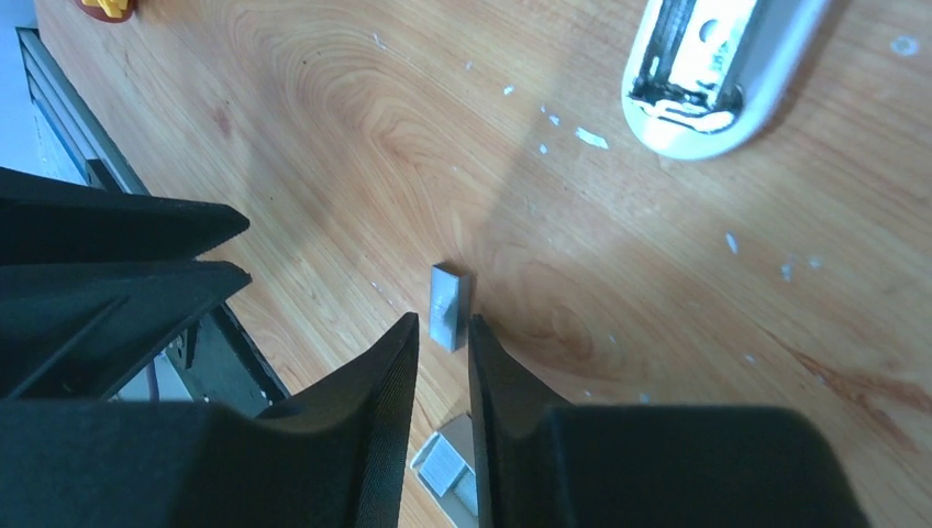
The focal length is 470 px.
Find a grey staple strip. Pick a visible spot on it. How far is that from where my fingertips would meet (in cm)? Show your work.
Where the fingertips would meet: at (442, 323), depth: about 14.9 cm
Grey staple strip: at (448, 303), depth: about 15.0 cm
Ahead = object depth - fingertip depth = 15.0 - 14.9 = 0.1 cm
Right of the fingertips: about 0.2 cm
Down from the fingertips: about -0.6 cm
Distance = sqrt(ahead^2 + right^2 + down^2) = sqrt(0.1^2 + 0.2^2 + (-0.6)^2) = 0.6 cm
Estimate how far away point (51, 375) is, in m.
0.16
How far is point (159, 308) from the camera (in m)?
0.16
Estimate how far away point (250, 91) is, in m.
0.21
